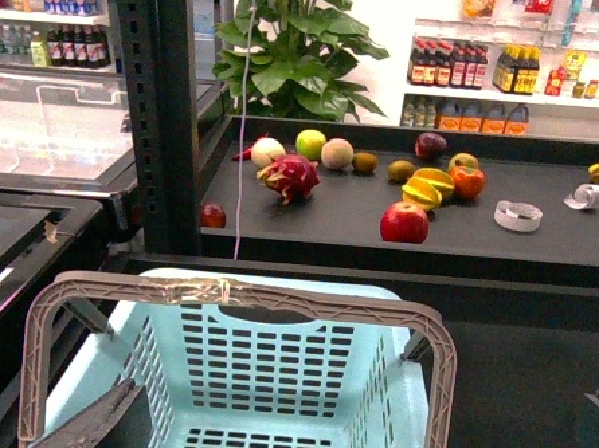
[request] The handle @ (75,287) on the left side of the tool? (yes/no)
[reply] Yes.
[request] How far away along the pointing direction is the handle @ (75,287) from the gripper fingertips in cm? Number only.
[reply] 23
